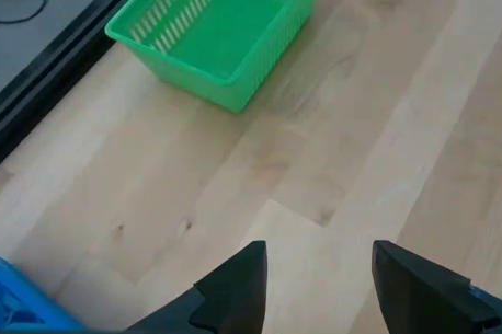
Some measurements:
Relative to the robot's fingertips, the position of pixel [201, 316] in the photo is lower.
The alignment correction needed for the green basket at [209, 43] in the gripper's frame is 8.0 centimeters left and 8.0 centimeters up.
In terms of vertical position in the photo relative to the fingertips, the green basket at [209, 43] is further up.
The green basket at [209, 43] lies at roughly 31.8 centimeters from the camera.
